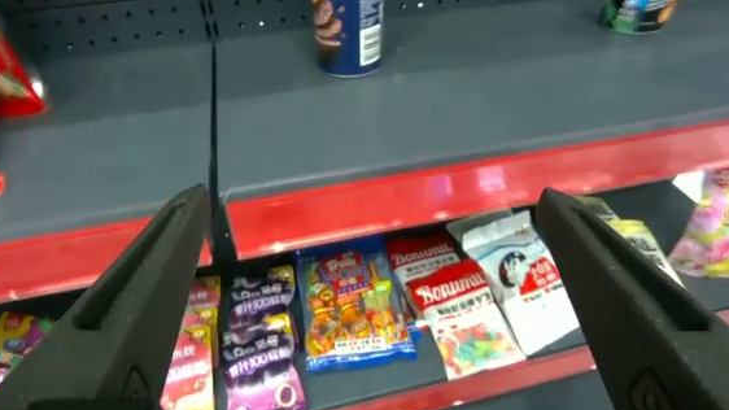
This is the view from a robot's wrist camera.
Which of point (397, 180) or point (17, 18) is the shorter distance from the camera?
(A) point (17, 18)
(B) point (397, 180)
Answer: B
Judging from the image, how far is point (528, 157) from point (393, 247)?
(A) 22cm
(B) 32cm
(C) 45cm
(D) 65cm
Answer: C
Give me the direct distance from point (397, 180) to point (625, 75).
(A) 26cm
(B) 46cm
Answer: A
Say the depth of point (625, 75).
(A) 40cm
(B) 28cm
(C) 20cm
Answer: A
Estimate the camera's range to point (528, 157).
(A) 22cm
(B) 31cm
Answer: B
